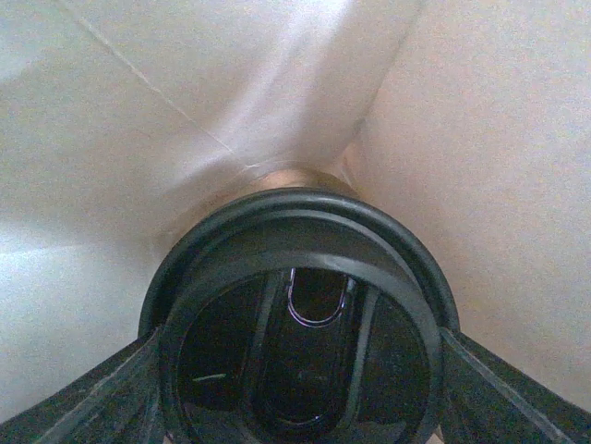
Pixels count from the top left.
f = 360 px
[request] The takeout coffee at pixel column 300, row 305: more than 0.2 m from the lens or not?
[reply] No
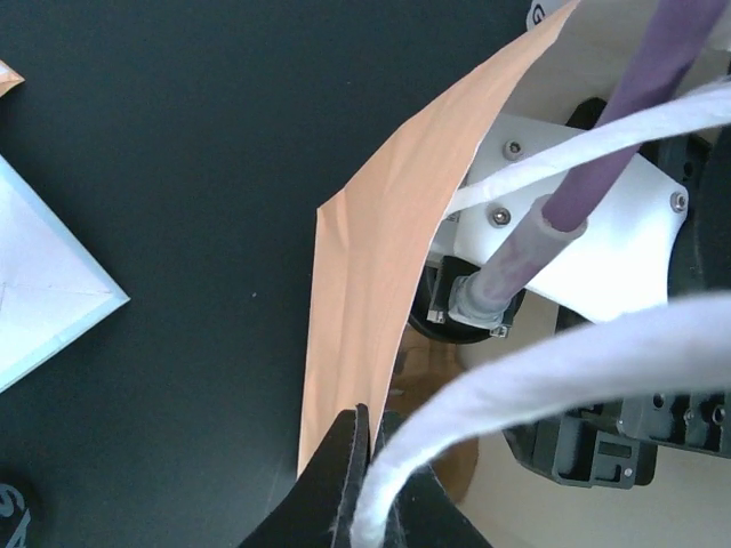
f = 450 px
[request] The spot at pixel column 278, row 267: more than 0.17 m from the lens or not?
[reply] Yes
